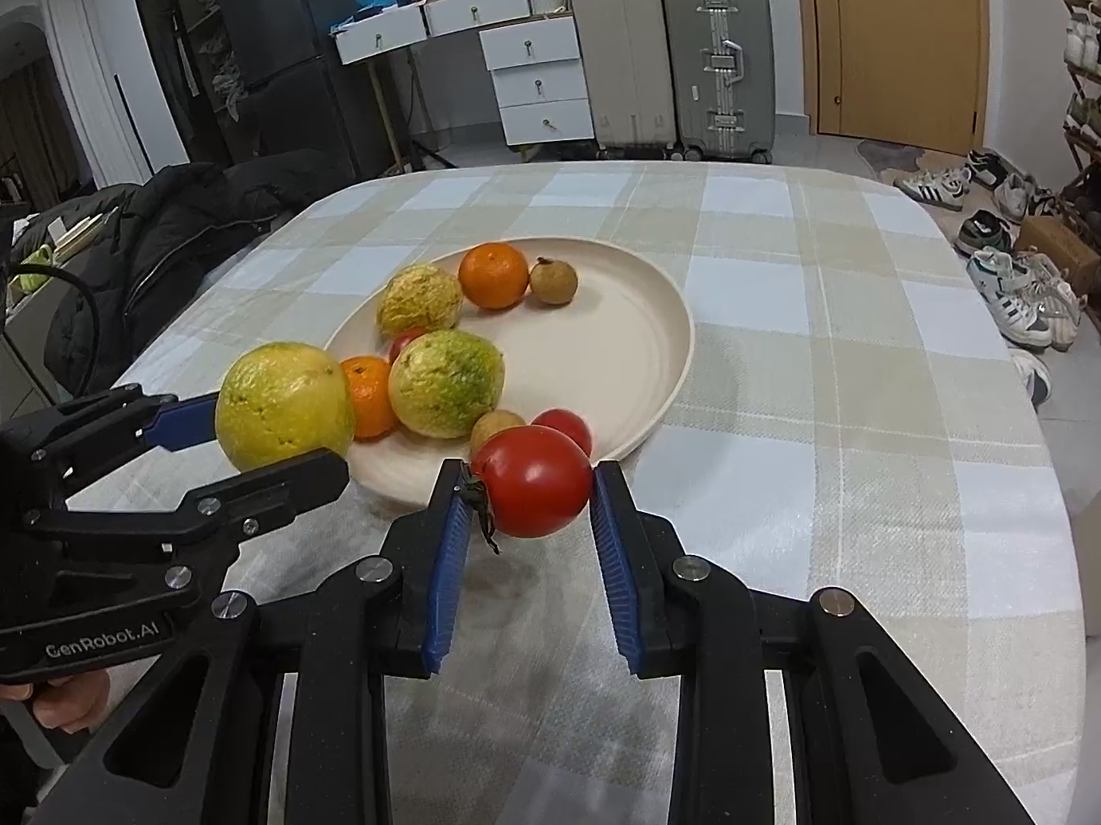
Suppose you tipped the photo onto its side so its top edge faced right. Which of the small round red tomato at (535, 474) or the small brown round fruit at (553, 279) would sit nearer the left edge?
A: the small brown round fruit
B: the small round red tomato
B
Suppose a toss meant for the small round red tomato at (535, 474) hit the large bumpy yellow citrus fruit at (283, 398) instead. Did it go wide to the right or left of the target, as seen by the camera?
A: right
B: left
B
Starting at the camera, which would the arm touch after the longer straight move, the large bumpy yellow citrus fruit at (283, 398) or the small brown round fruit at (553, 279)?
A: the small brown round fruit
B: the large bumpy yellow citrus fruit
A
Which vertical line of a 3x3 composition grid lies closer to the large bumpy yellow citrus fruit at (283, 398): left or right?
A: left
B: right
A
